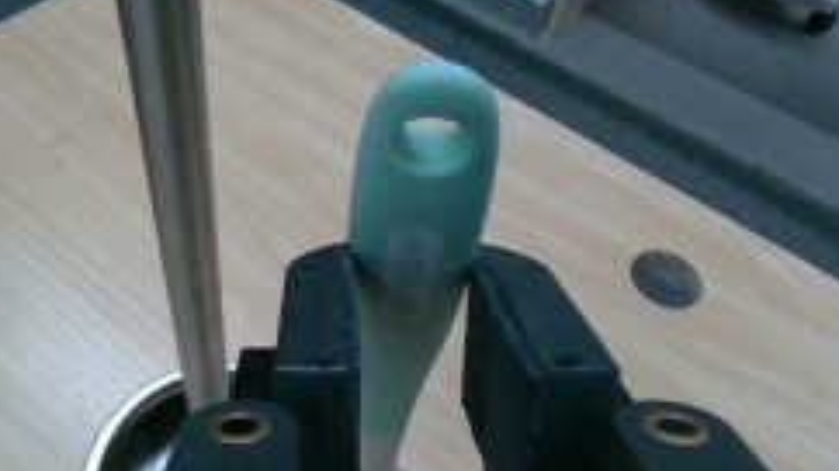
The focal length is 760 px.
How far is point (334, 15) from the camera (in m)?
0.67
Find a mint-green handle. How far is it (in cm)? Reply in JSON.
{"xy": [442, 202], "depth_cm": 9.5}
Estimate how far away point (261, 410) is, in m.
0.07
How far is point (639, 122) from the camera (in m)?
1.53
